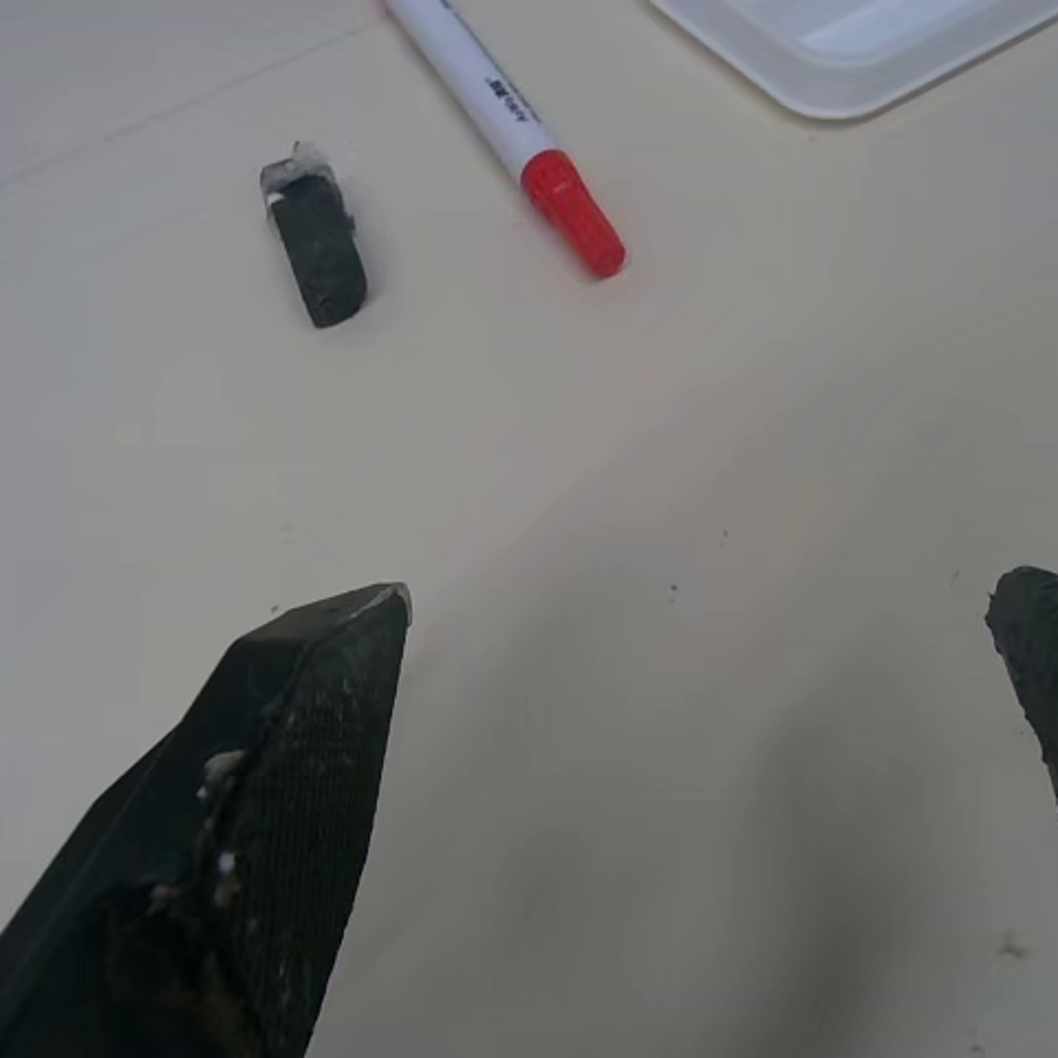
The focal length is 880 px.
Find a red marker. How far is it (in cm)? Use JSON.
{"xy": [439, 31], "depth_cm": 23.6}
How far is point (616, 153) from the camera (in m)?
0.23
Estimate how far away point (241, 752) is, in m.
0.06
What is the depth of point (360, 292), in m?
0.20
